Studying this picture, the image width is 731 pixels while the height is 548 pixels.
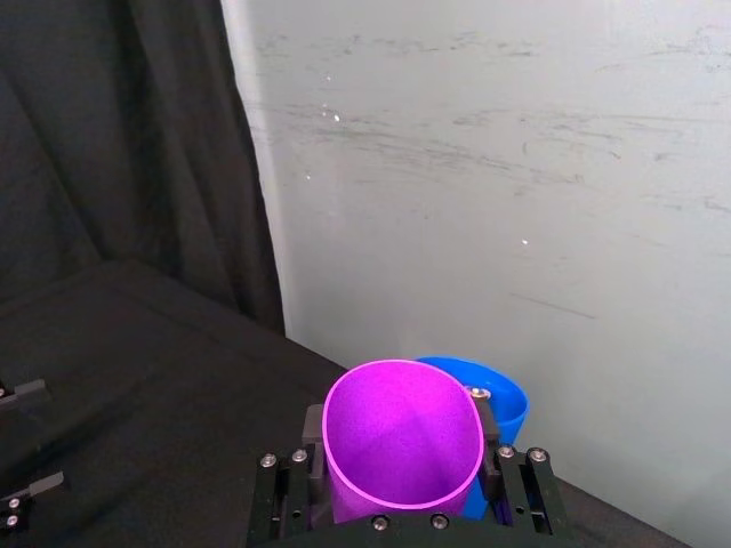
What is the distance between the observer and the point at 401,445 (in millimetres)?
172

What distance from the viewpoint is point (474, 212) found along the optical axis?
2.086 ft

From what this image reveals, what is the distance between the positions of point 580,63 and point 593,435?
21.12 inches

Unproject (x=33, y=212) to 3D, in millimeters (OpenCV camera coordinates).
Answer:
(-485, -91, 653)

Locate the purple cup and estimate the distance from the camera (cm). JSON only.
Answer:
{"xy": [401, 433], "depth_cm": 17.0}

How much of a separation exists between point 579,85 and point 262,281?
2.215 feet

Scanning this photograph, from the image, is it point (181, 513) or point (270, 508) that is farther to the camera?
point (181, 513)

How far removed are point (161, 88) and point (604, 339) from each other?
758 mm

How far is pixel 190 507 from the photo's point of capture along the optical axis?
36.8cm

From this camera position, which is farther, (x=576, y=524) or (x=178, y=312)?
(x=178, y=312)

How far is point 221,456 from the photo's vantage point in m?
0.410

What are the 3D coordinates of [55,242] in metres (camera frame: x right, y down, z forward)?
(-0.477, -0.050, 0.688)

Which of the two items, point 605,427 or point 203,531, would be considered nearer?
point 203,531

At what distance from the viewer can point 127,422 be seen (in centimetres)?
44.9

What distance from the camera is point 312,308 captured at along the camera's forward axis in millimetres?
1009

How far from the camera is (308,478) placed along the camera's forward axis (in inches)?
5.24

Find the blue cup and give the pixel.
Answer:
(505, 403)

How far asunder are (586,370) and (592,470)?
0.206 m

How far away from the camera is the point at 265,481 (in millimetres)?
134
